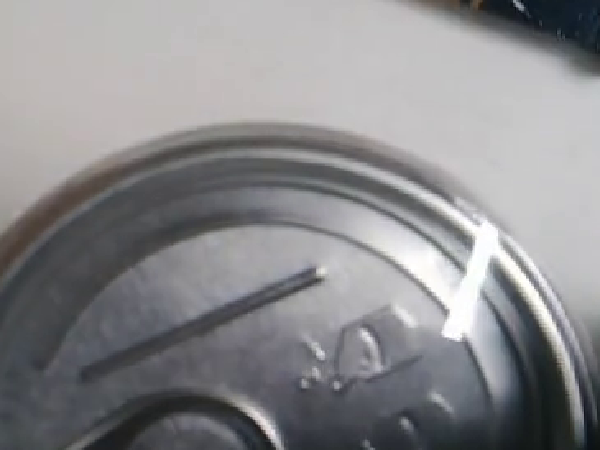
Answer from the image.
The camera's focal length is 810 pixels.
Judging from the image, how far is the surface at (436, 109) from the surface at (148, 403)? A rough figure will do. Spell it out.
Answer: ten inches
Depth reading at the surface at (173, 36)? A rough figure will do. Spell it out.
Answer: twelve inches
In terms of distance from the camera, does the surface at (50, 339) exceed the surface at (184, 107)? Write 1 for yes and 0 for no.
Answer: 0
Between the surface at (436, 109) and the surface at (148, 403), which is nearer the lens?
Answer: the surface at (148, 403)
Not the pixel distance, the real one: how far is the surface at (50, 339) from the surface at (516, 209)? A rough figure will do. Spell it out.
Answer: ten inches
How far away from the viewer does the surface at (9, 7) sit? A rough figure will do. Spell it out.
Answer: twelve inches
